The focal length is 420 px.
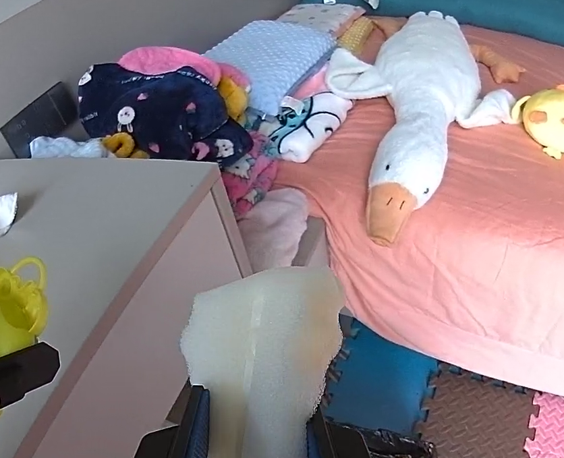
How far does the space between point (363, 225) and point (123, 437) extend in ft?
1.840

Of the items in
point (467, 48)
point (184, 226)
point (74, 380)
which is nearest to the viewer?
point (74, 380)

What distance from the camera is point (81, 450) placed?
27.8 centimetres

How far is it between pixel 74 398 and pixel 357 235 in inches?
23.62

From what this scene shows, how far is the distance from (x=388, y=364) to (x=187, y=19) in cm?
107.5

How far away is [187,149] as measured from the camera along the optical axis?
2.092 feet

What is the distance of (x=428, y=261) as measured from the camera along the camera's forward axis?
739 millimetres

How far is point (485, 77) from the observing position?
105.8 centimetres

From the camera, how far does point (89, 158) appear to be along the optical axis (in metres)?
0.492

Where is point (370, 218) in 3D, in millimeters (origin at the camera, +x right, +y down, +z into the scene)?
(152, -20, 706)

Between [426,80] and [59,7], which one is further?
[426,80]

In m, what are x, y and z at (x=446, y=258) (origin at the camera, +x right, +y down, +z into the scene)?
(0.304, 0.047, 0.719)

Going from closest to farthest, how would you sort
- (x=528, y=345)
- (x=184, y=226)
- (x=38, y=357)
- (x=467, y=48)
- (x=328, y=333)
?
1. (x=328, y=333)
2. (x=38, y=357)
3. (x=184, y=226)
4. (x=528, y=345)
5. (x=467, y=48)

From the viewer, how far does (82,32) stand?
73.5 centimetres

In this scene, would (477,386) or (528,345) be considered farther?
(477,386)

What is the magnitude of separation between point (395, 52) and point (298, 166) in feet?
1.351

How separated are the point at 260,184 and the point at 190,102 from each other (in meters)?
0.213

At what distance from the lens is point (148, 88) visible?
651 mm

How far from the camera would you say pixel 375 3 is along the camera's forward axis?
4.918 feet

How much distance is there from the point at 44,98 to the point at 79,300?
0.567m

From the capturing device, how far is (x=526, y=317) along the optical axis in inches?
27.79

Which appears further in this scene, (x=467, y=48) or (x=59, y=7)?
(x=467, y=48)

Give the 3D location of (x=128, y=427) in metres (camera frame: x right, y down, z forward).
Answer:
(-0.144, 0.184, 0.336)
